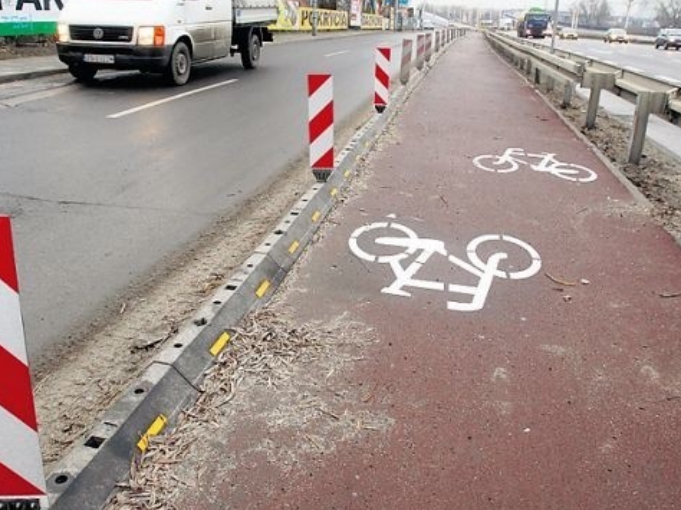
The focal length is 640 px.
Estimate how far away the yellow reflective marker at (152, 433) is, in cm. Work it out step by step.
Edges: (165, 416), (138, 449)
Actual size across the view ≈ 17.0 cm
Size in pixels = √((165 - 138)² + (449 - 416)²) = 43 px
Depth = focal length · actual size / size in pixels = 640 · 17.0 / 43 = 253.0 cm
